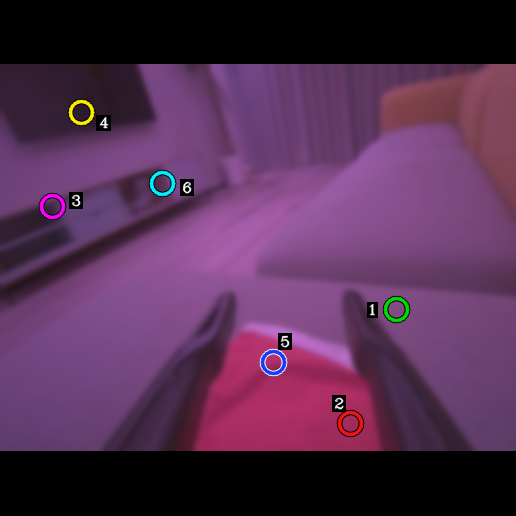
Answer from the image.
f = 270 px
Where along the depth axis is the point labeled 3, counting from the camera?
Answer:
187.2 centimeters
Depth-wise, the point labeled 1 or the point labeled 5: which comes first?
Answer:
The point labeled 5
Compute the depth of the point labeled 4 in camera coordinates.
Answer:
223.8 centimeters
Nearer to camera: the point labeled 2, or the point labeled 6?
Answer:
The point labeled 2
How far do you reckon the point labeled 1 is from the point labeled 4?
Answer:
273.8 centimeters
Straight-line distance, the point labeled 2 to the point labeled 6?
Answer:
277.5 centimeters
